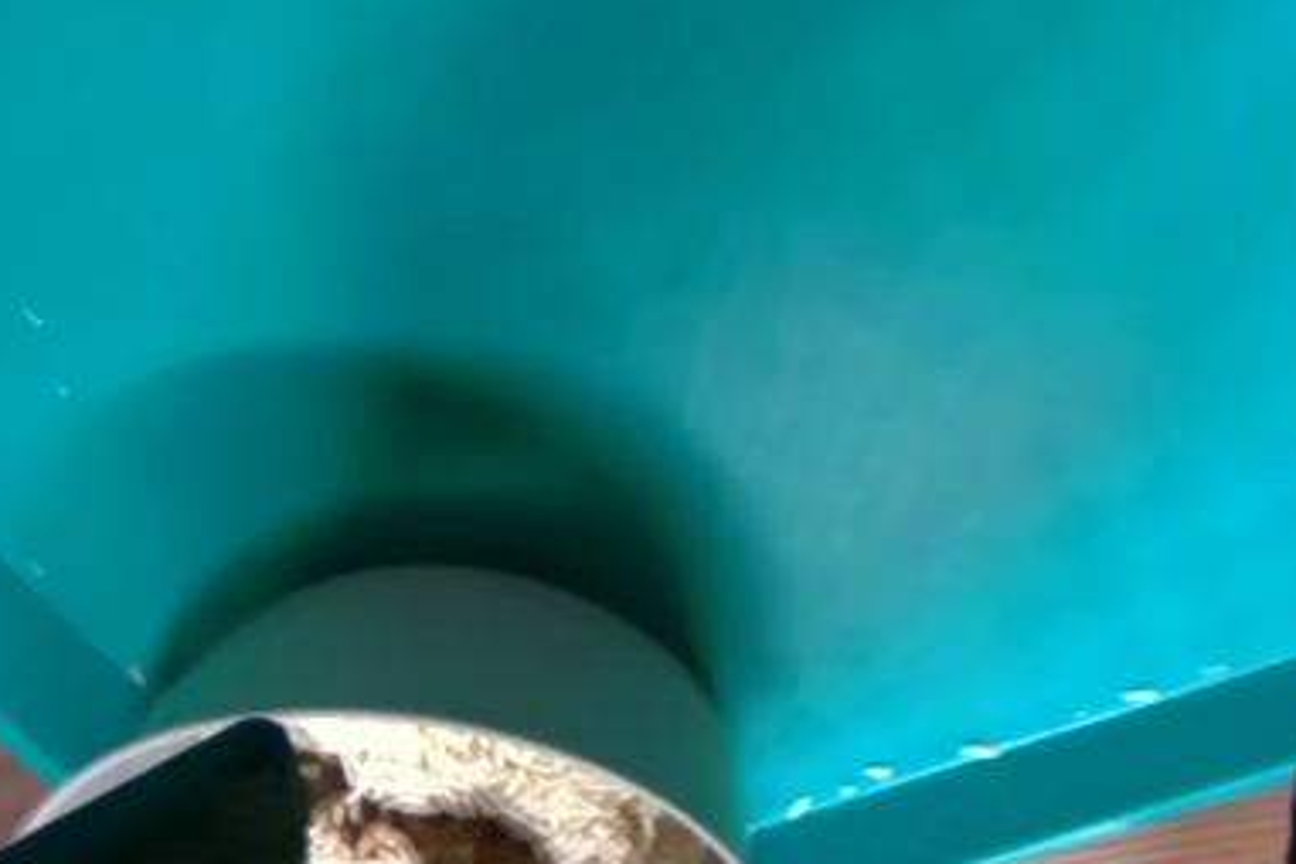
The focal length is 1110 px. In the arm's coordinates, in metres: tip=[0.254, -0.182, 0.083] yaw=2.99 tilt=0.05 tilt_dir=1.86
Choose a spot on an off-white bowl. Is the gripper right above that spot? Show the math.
Off-white bowl: pixel (443, 767)
Where the gripper would land: (785, 332)
Offset right in the picture ≈ -0.061 m
Offset up in the picture ≈ -0.080 m
Picture right, in the arm's axes = (cos(yaw), sin(yaw)) = (cos(2.99), sin(2.99)) = (-0.989, 0.151)
Picture up, in the arm's axes = (-sin(yaw), cos(yaw)) = (-0.151, -0.989)
Move = offset right * picture right + offset up * picture up = -0.061 * (-0.989, 0.151) + (-0.080) * (-0.151, -0.989) = (0.072, 0.070) m
Target = tip + move = (0.254, -0.182) + (0.072, 0.070) = (0.326, -0.112) m
Distance to move = sqrt(0.072^2 + 0.070^2) = 0.100 m
Lined up (within 0.02 m)? 0.100 >= 0.02, so no
